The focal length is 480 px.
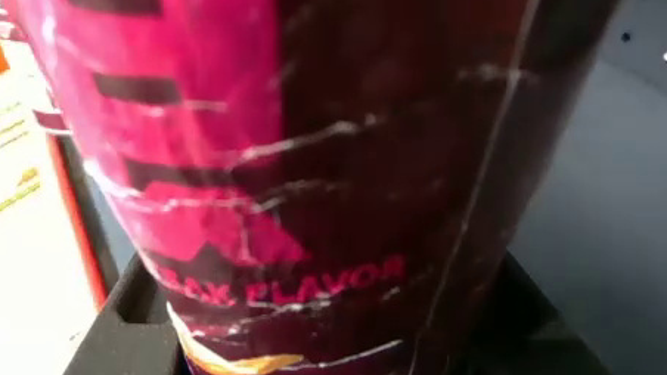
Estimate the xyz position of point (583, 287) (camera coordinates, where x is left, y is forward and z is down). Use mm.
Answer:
(-102, 210, 41)

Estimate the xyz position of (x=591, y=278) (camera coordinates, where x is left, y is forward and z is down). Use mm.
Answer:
(-106, 212, 38)

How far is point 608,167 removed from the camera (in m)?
0.25

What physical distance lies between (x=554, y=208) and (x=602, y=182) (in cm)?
2.9

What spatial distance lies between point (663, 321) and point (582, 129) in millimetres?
105

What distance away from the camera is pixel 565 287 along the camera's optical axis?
8.27 inches

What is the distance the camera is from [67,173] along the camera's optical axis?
0.25m

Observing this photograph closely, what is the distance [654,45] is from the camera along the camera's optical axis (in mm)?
269

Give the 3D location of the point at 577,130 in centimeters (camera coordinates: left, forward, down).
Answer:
(-12.6, 26.5, -2.9)

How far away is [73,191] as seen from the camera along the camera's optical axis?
0.24 m

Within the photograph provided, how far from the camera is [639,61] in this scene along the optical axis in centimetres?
27.8

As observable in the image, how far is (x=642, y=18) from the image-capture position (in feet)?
0.88

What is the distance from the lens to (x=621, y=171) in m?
0.25

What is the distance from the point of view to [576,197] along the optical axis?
0.24 metres
